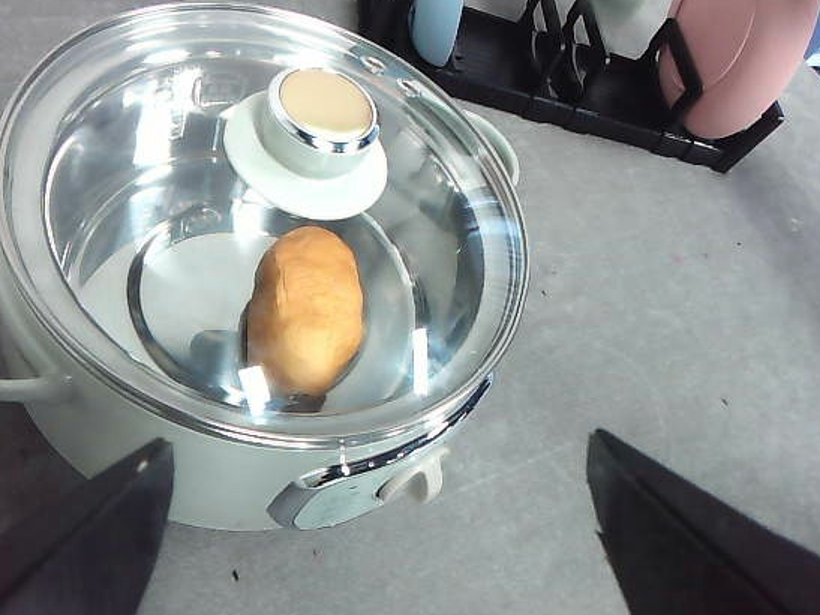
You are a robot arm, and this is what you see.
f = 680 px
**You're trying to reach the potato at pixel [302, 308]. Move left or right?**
left

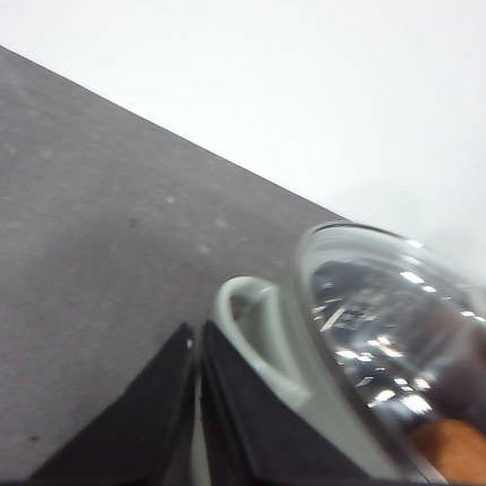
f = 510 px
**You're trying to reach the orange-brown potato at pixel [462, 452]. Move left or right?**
right

